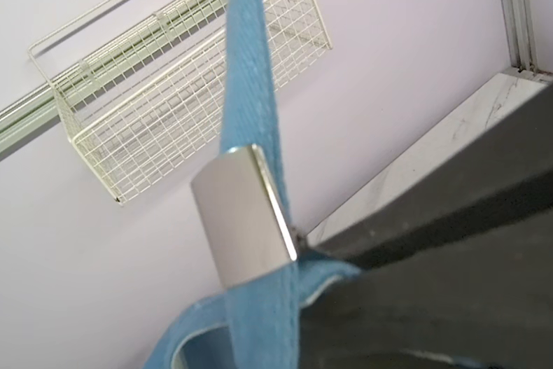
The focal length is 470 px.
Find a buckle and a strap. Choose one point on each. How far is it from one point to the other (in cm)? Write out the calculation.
Buckle: pixel (241, 229), depth ≈ 8.1 cm
Strap: pixel (248, 82), depth ≈ 8.5 cm
Difference across the image ≈ 2.4 cm
Depth difference = 8.5 - 8.1 = 0.4 cm
Distance = √(difference across the image² + depth difference²) = √(2.4² + 0.4²) = 2.4 cm
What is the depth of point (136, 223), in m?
0.64
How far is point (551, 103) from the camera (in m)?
0.08
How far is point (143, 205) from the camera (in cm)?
63.6
